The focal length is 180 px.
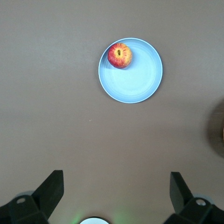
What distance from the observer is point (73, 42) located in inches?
23.06

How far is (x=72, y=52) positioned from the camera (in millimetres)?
593

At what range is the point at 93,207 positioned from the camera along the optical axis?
702 mm

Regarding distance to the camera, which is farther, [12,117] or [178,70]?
[12,117]

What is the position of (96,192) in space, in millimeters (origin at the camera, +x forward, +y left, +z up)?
(686, 58, -303)

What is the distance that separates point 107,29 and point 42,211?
552 millimetres

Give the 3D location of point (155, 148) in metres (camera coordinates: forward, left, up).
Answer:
(0.628, -0.153, -0.128)

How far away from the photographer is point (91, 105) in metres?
0.621

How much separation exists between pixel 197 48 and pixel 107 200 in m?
0.627

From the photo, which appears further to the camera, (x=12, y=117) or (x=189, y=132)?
(x=12, y=117)

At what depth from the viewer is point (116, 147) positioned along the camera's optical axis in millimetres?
642

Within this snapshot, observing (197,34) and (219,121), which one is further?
(219,121)

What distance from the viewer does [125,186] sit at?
0.669 meters

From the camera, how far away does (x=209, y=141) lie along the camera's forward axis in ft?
1.978

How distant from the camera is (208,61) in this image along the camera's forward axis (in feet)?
1.810

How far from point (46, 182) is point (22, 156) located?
631 millimetres

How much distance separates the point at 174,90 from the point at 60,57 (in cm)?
38.4
